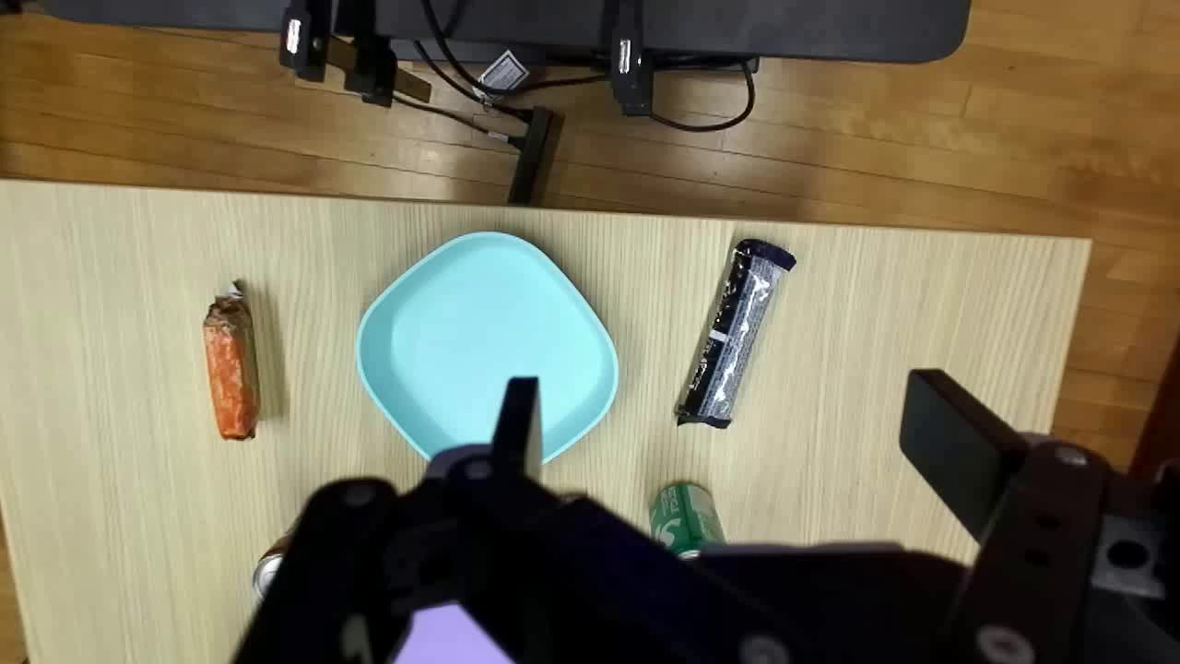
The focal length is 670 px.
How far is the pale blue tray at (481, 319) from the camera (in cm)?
54.3
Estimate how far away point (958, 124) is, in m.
1.186
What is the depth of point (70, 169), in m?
1.279
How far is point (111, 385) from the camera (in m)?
0.577
